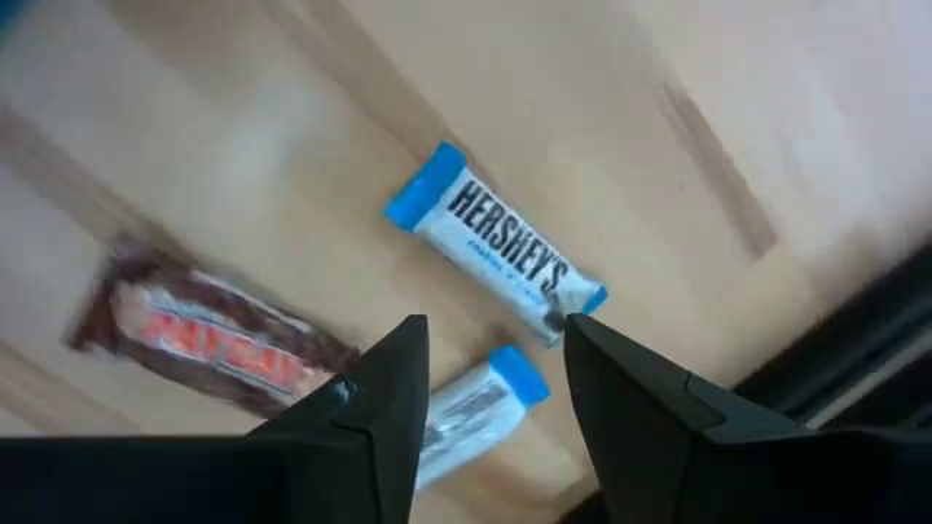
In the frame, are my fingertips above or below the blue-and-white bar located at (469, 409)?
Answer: above
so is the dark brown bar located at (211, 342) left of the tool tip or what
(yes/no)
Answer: yes
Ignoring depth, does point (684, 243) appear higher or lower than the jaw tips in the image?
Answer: higher
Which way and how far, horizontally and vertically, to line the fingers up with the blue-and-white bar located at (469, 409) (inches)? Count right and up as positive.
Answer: [-0.3, -2.7]
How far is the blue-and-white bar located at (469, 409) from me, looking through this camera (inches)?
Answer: 7.6
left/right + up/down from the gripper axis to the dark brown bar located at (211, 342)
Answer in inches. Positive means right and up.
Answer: [-4.0, -1.2]
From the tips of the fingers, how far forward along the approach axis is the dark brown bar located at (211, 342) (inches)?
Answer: 2.0
